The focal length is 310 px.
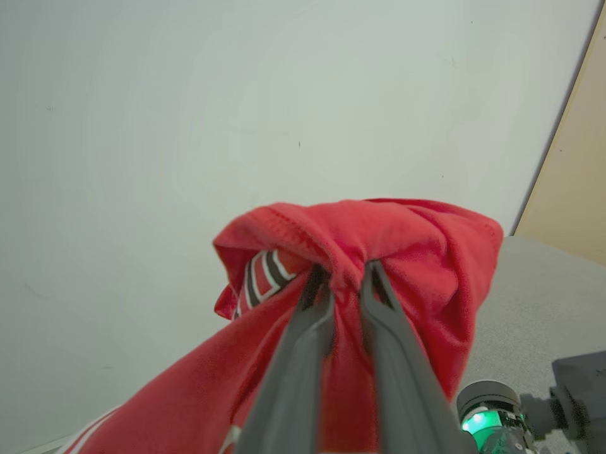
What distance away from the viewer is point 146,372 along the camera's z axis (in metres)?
0.586

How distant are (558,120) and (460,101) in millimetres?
995

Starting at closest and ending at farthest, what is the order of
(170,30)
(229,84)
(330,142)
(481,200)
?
(170,30), (229,84), (330,142), (481,200)

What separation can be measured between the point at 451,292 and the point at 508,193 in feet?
5.010

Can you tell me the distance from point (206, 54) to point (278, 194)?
0.257m

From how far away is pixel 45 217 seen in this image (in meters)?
0.425

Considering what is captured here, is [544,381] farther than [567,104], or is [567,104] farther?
[567,104]

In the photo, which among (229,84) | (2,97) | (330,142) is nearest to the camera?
(2,97)

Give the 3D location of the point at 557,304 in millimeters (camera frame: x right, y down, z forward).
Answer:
(575, 175, 617)

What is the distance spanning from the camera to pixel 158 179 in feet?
1.605

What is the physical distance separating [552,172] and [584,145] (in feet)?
0.523

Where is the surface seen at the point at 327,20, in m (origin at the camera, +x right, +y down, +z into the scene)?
(0.045, -0.365, 0.548)

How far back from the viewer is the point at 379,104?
688 millimetres

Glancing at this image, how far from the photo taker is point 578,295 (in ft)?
2.187

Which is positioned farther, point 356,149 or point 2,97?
point 356,149

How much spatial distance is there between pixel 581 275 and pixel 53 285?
1193 mm

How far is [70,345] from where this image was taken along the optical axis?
1.621 ft

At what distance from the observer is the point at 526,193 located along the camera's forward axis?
1476mm

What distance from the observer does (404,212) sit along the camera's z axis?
0.355ft

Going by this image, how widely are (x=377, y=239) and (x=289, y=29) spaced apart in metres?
0.536

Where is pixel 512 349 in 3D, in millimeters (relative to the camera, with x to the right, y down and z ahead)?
(358, 211, 475)

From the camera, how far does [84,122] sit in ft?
1.364

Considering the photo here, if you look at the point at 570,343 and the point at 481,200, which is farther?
the point at 481,200
